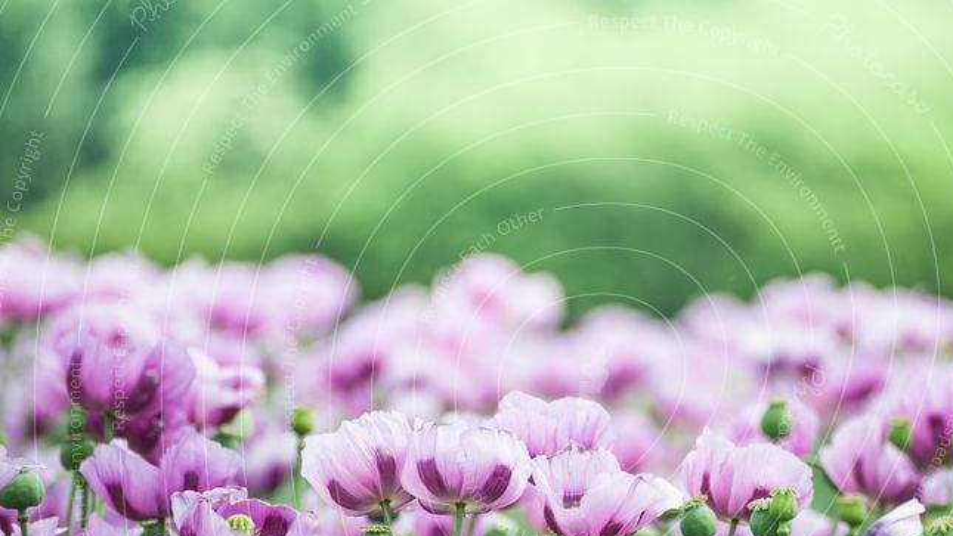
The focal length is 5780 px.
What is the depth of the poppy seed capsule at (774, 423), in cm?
379.2
